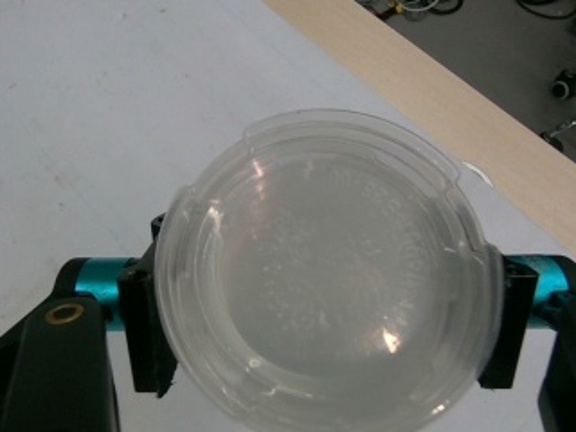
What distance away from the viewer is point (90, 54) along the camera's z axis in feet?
0.968

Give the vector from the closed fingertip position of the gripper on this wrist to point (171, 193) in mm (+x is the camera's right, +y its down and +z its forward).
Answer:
(-79, -21, 143)

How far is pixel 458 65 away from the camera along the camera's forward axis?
1.135 metres

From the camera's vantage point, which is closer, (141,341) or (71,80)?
(141,341)

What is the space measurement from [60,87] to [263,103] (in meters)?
0.155

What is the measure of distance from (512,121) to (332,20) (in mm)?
168

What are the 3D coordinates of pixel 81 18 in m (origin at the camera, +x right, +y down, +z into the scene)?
(-0.169, -0.161, 0.308)

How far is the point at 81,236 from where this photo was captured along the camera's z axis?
0.243 m

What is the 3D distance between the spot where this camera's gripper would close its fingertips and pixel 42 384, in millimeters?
73

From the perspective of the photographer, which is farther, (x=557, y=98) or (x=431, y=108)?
(x=557, y=98)

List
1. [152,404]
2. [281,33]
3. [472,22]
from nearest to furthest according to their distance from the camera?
[152,404] → [281,33] → [472,22]

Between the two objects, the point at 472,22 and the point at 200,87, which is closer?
the point at 200,87

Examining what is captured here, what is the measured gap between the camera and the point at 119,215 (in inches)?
9.81

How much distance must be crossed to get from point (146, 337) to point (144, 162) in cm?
20.7

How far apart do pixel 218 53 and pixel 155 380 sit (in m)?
0.271

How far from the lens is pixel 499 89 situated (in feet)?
3.631

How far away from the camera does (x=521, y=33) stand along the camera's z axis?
1.175 meters

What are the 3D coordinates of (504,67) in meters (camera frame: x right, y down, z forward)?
(0.610, -0.419, 1.132)

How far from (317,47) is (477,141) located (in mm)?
140

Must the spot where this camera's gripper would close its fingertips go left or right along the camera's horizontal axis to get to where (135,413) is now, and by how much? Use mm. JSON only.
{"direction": "left", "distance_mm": 86}

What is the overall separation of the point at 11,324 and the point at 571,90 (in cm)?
127.9

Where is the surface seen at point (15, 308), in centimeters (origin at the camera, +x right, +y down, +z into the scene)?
(-16.5, 5.6, 22.6)

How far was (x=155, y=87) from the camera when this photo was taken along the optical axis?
28.5 centimetres

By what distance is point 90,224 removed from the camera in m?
0.246

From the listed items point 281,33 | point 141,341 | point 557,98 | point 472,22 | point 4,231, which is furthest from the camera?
point 472,22

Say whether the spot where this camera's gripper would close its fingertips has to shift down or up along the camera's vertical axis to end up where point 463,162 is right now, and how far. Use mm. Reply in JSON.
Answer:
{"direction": "up", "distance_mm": 42}

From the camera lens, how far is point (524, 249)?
24.9 centimetres
